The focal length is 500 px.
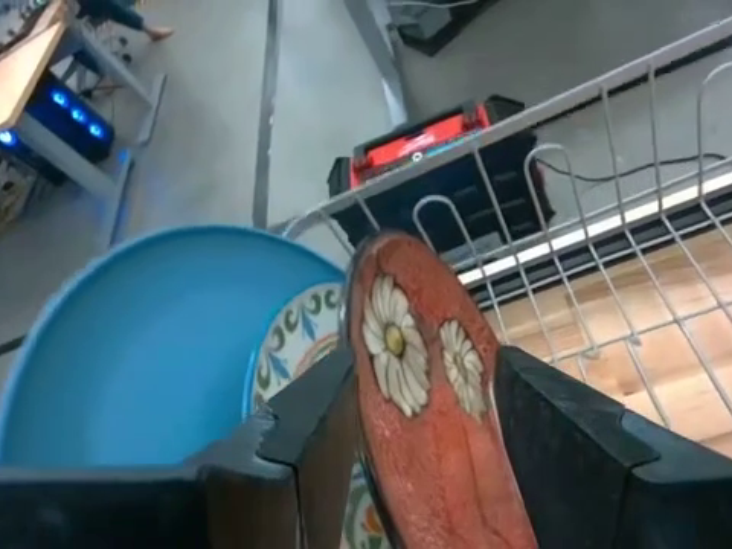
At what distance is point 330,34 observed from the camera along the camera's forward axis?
2490mm

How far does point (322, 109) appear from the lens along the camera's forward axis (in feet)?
7.15

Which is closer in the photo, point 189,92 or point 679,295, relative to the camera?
point 679,295

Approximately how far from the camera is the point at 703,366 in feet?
1.00

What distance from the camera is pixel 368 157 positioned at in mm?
1259

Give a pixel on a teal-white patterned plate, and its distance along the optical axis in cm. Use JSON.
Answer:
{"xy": [295, 336], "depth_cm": 24.8}

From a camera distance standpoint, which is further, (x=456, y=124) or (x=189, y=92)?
(x=189, y=92)

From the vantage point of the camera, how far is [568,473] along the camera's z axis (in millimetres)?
71

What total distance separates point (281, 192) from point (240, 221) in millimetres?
207

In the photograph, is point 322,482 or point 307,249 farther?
point 307,249

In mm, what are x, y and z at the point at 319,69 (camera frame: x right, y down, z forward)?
(-220, -975, 2362)

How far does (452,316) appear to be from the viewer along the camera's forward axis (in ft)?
1.00

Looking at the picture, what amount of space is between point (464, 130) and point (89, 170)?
2006mm

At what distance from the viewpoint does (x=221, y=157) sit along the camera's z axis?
7.707 ft

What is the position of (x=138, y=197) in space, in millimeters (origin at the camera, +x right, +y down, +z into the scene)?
(-1142, -386, 2510)

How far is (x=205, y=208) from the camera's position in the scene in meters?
2.20

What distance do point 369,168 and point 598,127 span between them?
0.76 meters

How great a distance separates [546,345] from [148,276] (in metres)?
0.27

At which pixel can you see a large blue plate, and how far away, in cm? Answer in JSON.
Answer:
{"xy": [150, 351], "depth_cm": 21.6}
